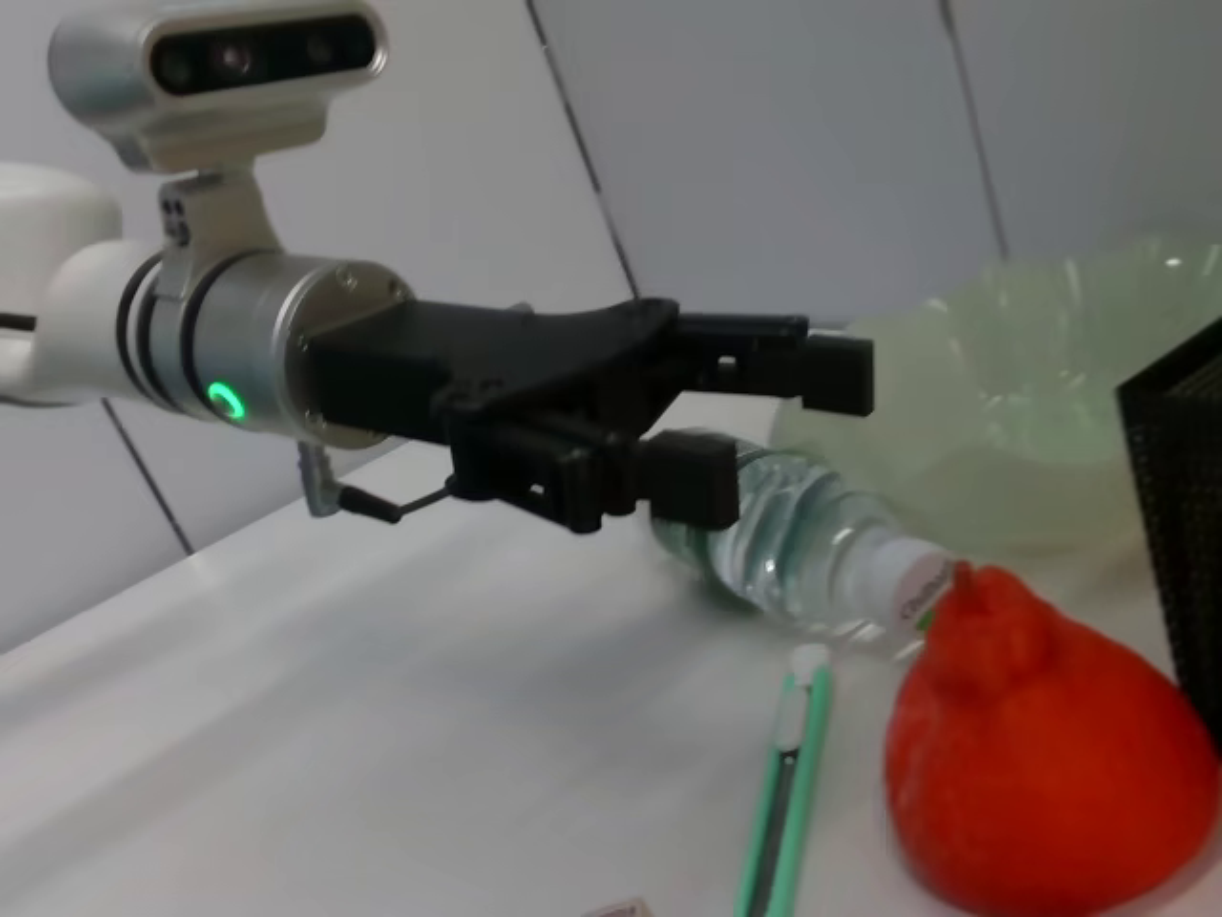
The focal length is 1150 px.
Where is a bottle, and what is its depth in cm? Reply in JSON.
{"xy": [812, 545], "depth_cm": 41.7}
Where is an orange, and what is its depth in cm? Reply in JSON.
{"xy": [1043, 755], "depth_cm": 27.0}
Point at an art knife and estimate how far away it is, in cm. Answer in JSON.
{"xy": [787, 772], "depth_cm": 36.8}
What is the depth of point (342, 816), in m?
0.445
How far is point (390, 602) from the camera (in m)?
0.619
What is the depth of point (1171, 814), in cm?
27.0
